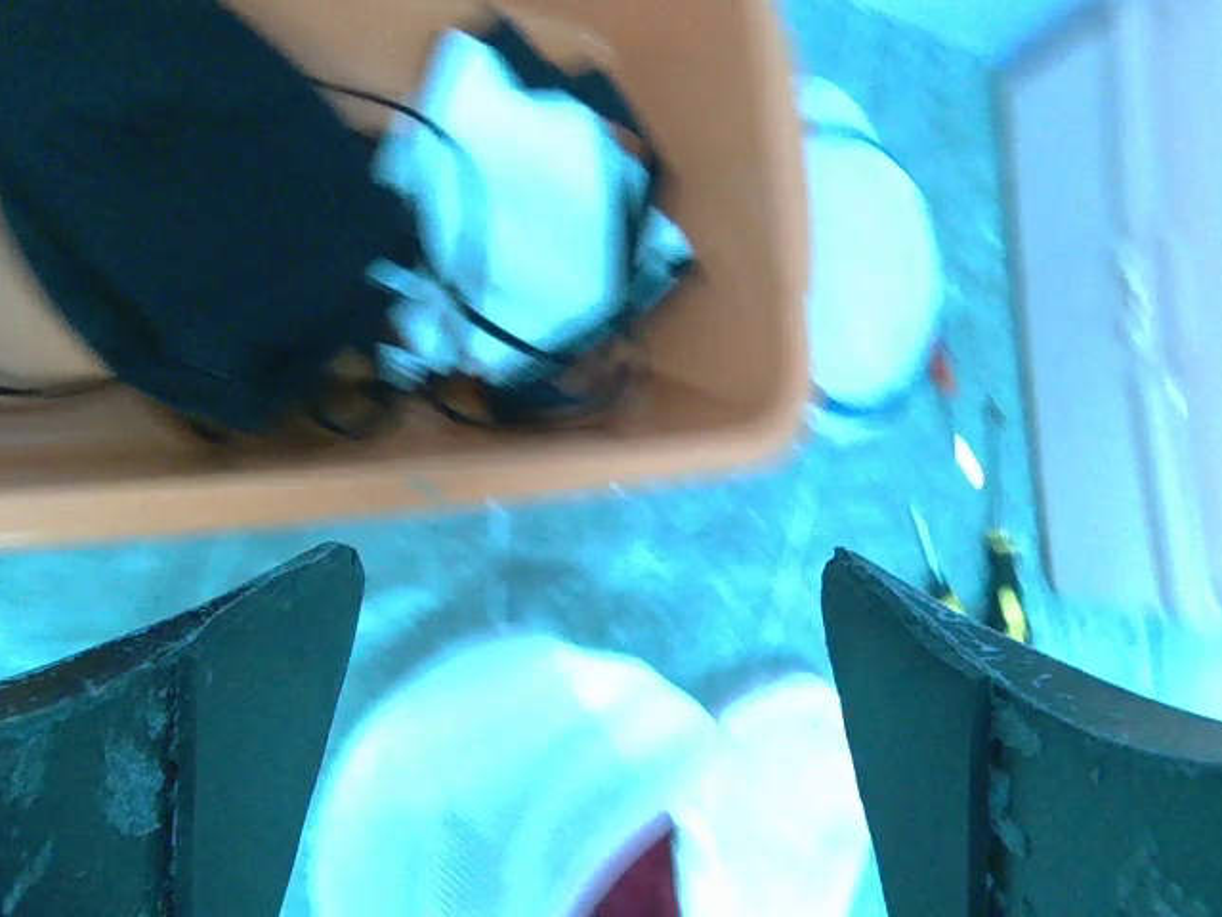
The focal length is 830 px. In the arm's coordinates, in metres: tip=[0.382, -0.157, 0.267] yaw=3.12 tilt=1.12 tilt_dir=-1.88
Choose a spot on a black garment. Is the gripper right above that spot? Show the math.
Black garment: at (205, 220)
Where the gripper would land: (319, 576)
Gap right in the image ~ -0.062 m
Gap up in the image ~ 0.119 m
Image right, in the arm's axes = (cos(yaw), sin(yaw)) = (cos(3.12), sin(3.12)) = (-1.000, 0.022)
Image up, in the arm's axes = (-sin(yaw), cos(yaw)) = (-0.022, -1.000)
Move = gap right * image right + gap up * image up = -0.062 * (-1.000, 0.022) + 0.119 * (-0.022, -1.000) = (0.059, -0.120) m
New position = tip + move = (0.382, -0.157) + (0.059, -0.120) = (0.441, -0.277) m
Length of the move = sqrt(0.059**2 + (-0.120)**2) = 0.134 m
Lined up (within 0.02 m)? 0.134 >= 0.02, so no
